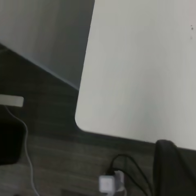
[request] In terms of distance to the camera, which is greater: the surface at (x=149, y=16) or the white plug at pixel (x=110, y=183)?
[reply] The white plug at pixel (x=110, y=183) is more distant.
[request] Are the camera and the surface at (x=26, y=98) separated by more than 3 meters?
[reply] No
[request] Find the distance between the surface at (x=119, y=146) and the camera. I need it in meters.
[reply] It's roughly 1.416 meters from the lens.
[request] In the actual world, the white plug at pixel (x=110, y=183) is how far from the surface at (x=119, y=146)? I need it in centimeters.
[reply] 23.1 centimeters
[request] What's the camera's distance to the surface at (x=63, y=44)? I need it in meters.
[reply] It's 1.007 meters away.
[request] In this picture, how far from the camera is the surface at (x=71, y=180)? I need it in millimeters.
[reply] 1470 millimeters or so.
